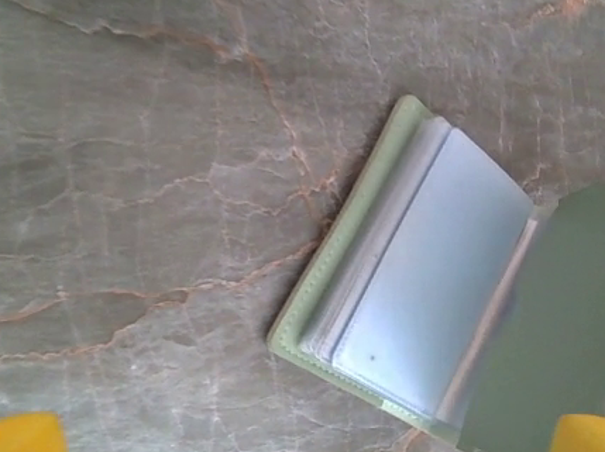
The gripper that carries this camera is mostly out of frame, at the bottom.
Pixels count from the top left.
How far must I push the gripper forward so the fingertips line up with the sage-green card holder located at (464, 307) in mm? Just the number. 111
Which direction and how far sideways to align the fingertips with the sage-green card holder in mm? right by 61
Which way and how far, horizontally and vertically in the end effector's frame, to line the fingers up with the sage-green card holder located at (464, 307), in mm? right by 61, down by 46
